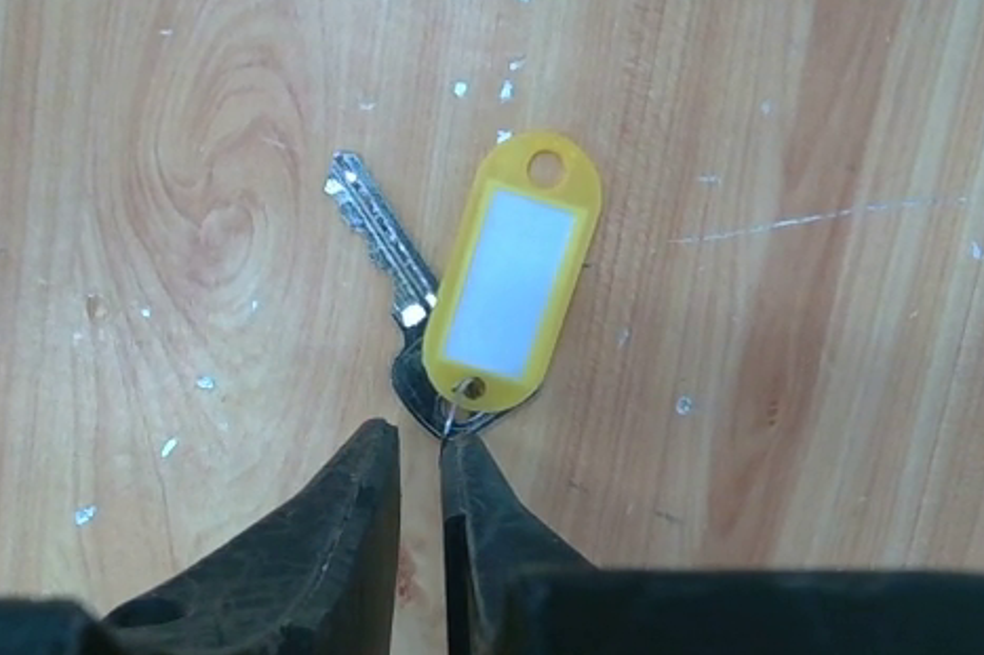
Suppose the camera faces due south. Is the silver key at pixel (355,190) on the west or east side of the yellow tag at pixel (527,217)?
east
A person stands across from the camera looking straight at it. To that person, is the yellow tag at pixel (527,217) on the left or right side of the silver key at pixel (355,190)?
left
